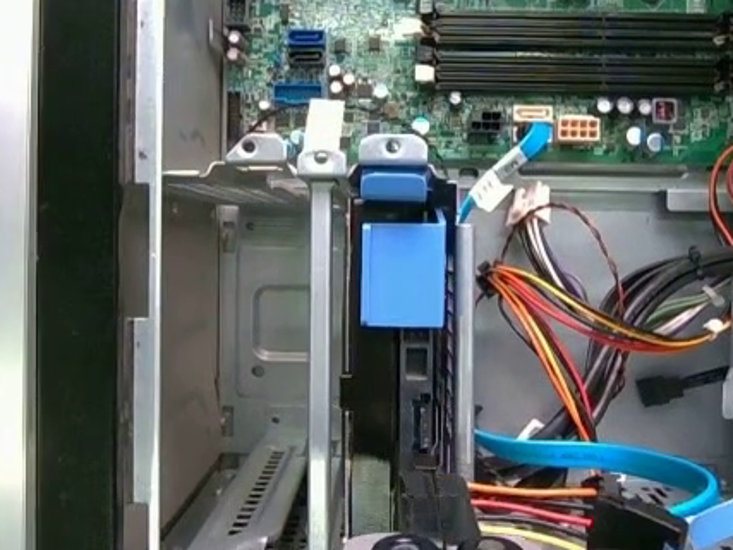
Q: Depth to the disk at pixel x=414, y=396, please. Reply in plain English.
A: In this image, the depth of the disk at pixel x=414, y=396 is roughly 0.176 metres.
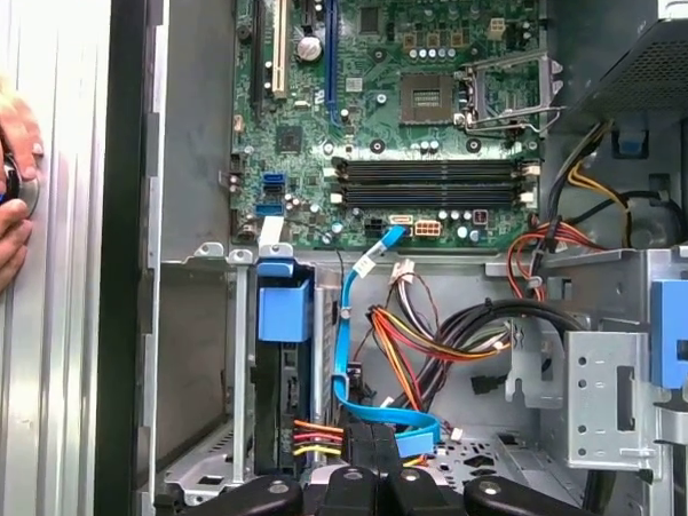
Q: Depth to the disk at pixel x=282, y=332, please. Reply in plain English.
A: In this image, the depth of the disk at pixel x=282, y=332 is roughly 0.218 metres.
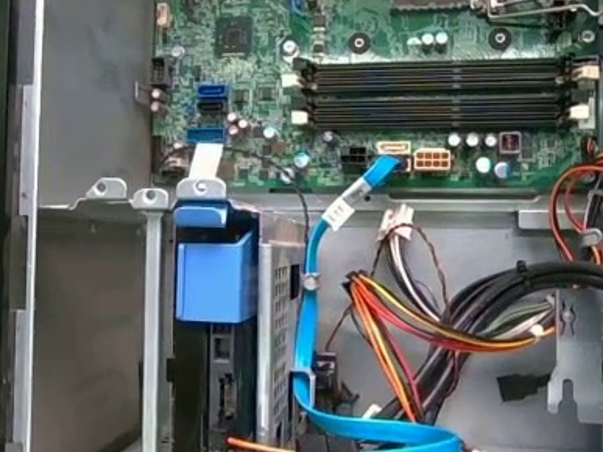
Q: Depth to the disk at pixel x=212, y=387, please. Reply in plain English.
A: In this image, the depth of the disk at pixel x=212, y=387 is roughly 0.207 metres.
